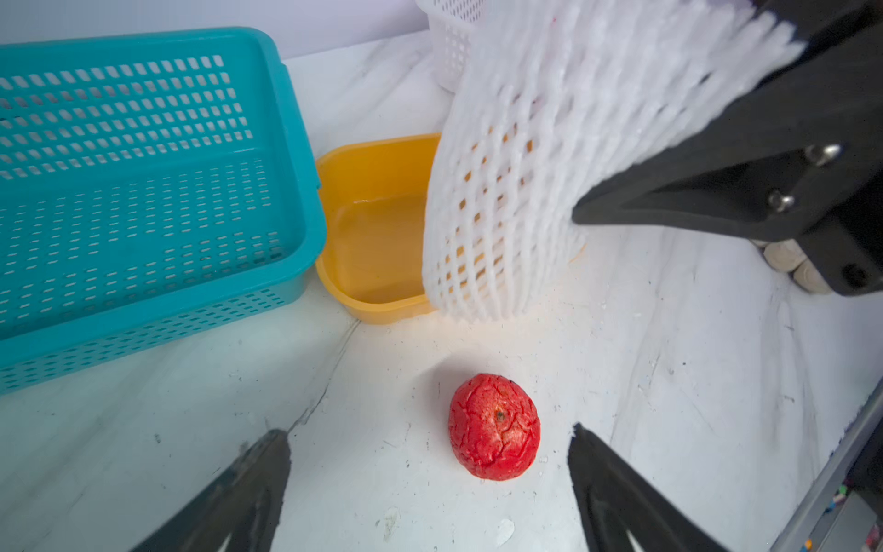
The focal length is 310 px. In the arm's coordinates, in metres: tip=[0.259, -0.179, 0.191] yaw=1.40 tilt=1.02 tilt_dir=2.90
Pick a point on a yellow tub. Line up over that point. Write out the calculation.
Yellow tub: pixel (375, 175)
Spot straight below the gripper: (409, 464)
Offset right in the image ≈ -0.048 m
Offset up in the image ≈ 0.244 m
Image right, in the arm's axes = (cos(yaw), sin(yaw)) = (cos(1.40), sin(1.40)) = (0.170, 0.985)
Image up, in the arm's axes = (-sin(yaw), cos(yaw)) = (-0.985, 0.170)
Move = offset right × image right + offset up × image up = -0.048 × (0.170, 0.985) + 0.244 × (-0.985, 0.170) = (-0.248, -0.006) m
Target = tip + move = (0.259, -0.179) + (-0.248, -0.006) = (0.011, -0.185) m
Distance to move = √((-0.248)² + (-0.006)²) = 0.248 m
Lined up to begin with (within 0.02 m)? 0.248 ≥ 0.02, so no
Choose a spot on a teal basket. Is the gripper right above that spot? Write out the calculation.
Teal basket: pixel (163, 221)
Spot straight below the gripper: (409, 464)
Offset right in the image ≈ -0.253 m
Offset up in the image ≈ 0.196 m
Image right, in the arm's axes = (cos(yaw), sin(yaw)) = (cos(1.40), sin(1.40)) = (0.170, 0.985)
Image up, in the arm's axes = (-sin(yaw), cos(yaw)) = (-0.985, 0.170)
Move = offset right × image right + offset up × image up = -0.253 × (0.170, 0.985) + 0.196 × (-0.985, 0.170) = (-0.236, -0.216) m
Target = tip + move = (0.259, -0.179) + (-0.236, -0.216) = (0.023, -0.395) m
Distance to move = √((-0.236)² + (-0.216)²) = 0.320 m
Lined up (within 0.02 m)? 0.320 ≥ 0.02, so no
